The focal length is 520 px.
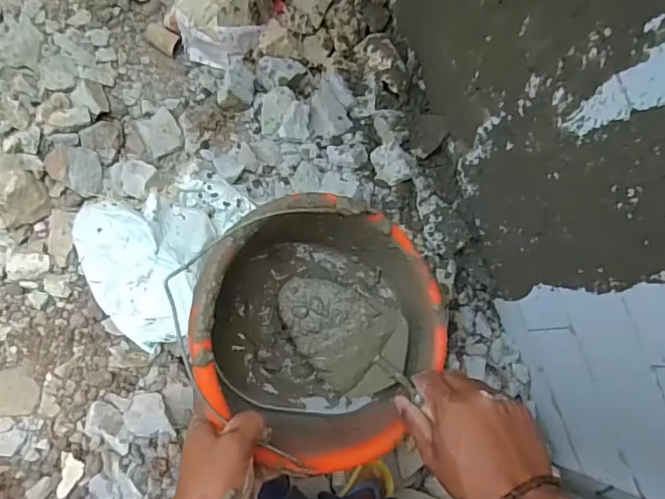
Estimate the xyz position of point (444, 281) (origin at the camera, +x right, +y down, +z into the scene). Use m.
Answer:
(0.313, 0.091, 1.486)

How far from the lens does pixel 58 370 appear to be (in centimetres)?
122.7

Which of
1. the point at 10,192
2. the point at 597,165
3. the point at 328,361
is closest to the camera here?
the point at 328,361

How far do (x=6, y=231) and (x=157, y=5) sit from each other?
31.02 inches

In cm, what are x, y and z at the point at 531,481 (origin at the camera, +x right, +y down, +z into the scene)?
(14.2, 16.6, 38.2)

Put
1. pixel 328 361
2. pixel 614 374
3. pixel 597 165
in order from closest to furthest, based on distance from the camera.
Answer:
pixel 328 361 → pixel 597 165 → pixel 614 374

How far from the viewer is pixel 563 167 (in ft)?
3.51

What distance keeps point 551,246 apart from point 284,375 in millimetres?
866

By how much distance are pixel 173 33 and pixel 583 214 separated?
1183 mm

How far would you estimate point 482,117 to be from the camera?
4.243 ft

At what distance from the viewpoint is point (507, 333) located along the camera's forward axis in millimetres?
1471

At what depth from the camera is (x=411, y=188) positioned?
1.49 meters

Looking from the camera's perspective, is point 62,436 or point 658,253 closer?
point 658,253

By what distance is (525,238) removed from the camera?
50.70 inches

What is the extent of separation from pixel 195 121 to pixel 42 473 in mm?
971

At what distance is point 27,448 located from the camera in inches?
46.08

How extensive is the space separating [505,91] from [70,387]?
1.22m

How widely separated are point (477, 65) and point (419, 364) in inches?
37.27

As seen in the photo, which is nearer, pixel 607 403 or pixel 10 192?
pixel 607 403

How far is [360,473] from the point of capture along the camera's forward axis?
1256mm

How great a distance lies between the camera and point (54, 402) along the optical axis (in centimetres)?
120.3

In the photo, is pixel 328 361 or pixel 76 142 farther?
pixel 76 142

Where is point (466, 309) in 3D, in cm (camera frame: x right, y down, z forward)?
(37.5, 17.1, 149.4)
